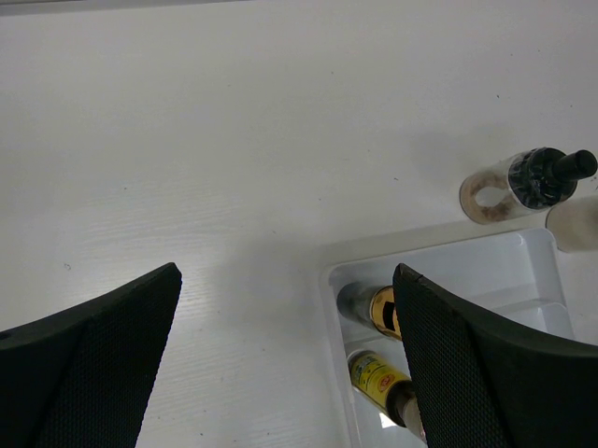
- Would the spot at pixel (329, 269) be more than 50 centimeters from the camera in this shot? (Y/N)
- N
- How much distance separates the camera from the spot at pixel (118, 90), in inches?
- From where the picture was taken, the spot at pixel (118, 90) is about 15.8 inches away.
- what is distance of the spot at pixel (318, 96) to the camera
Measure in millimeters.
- The z-distance from the camera to the spot at pixel (318, 96) is 435 millimeters.
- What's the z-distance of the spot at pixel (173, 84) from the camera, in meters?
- The distance between the lens and the spot at pixel (173, 84) is 0.411 meters.
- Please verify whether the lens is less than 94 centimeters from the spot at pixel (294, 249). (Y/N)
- Y
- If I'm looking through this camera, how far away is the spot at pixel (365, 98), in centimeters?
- Seen from the camera, the spot at pixel (365, 98) lies at a depth of 44.5 centimeters.
